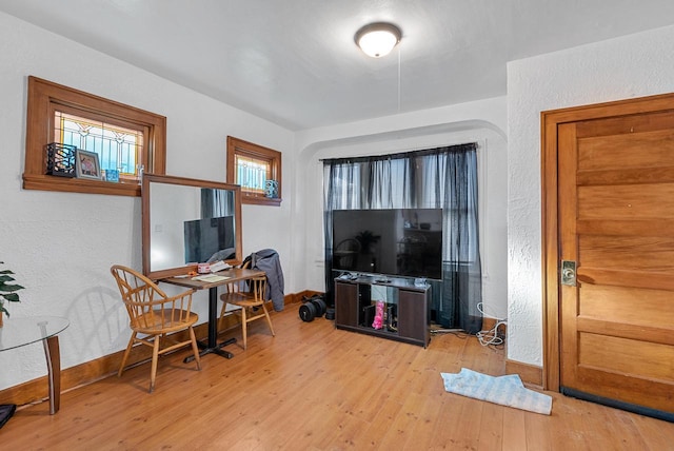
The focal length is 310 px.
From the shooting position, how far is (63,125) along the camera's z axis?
2.40m

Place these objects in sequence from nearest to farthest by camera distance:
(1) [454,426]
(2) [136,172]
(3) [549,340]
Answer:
(1) [454,426] → (3) [549,340] → (2) [136,172]

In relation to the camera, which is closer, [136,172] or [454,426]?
[454,426]

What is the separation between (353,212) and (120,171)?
7.93 ft

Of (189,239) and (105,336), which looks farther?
(189,239)

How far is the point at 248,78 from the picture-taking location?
115 inches

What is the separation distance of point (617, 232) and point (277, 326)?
3.32 meters

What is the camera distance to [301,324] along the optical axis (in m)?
3.88

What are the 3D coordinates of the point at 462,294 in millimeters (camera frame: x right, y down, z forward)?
(1465, 803, 3650)

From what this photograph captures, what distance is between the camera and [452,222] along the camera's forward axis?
375 centimetres

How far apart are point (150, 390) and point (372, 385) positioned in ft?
5.53

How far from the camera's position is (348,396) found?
2311 millimetres

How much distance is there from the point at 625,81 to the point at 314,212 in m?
3.66

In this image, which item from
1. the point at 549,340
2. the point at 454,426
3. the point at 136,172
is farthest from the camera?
the point at 136,172

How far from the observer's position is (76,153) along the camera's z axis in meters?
2.36

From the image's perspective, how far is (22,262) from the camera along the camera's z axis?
2156 millimetres

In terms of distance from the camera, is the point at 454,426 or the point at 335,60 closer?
the point at 454,426

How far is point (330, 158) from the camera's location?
4.62 m

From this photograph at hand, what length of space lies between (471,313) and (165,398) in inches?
122

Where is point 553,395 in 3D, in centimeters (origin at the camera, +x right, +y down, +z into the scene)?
(159, 125, 231)

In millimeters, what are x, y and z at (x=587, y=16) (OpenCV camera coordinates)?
(1595, -1333, 2000)

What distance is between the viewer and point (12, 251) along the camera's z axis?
2111 mm

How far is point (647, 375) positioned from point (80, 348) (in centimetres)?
408
